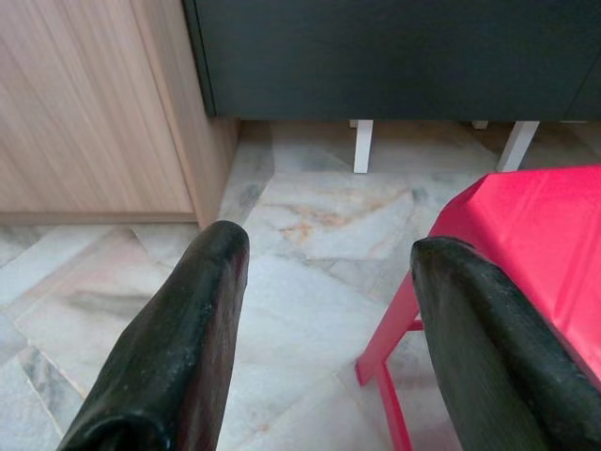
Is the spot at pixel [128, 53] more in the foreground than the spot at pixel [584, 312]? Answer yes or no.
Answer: no
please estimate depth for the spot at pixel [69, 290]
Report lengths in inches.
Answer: approximately 30.9 inches
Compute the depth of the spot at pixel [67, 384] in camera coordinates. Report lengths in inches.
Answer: approximately 25.7 inches
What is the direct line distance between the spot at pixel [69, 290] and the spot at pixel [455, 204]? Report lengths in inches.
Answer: approximately 30.5 inches
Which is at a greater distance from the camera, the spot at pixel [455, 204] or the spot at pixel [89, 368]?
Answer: the spot at pixel [89, 368]
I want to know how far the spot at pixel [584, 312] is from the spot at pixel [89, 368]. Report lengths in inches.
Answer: approximately 28.7 inches
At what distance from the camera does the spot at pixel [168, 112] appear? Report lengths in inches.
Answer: approximately 25.6 inches
